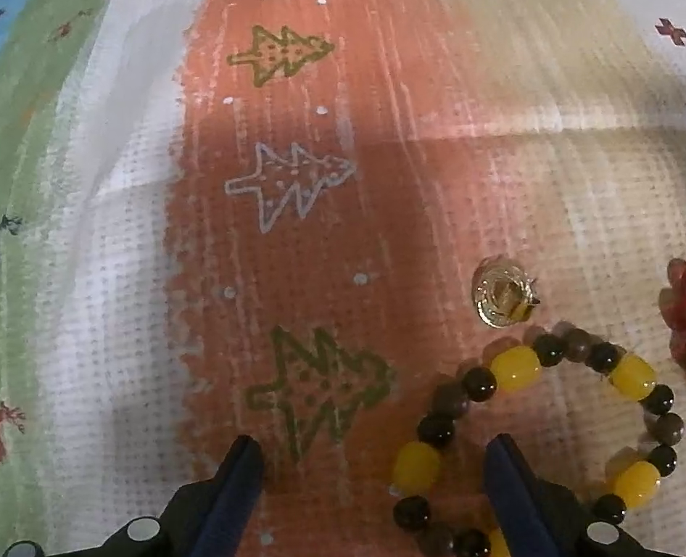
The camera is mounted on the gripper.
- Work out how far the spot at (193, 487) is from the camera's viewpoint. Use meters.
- 0.085 meters.
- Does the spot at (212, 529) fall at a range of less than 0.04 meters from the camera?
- No.
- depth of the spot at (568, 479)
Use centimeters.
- 10.3 centimeters.
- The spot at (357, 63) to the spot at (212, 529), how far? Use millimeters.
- 160 millimeters.
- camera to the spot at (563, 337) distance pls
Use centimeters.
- 11.7 centimeters.
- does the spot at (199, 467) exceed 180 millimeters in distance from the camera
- No.
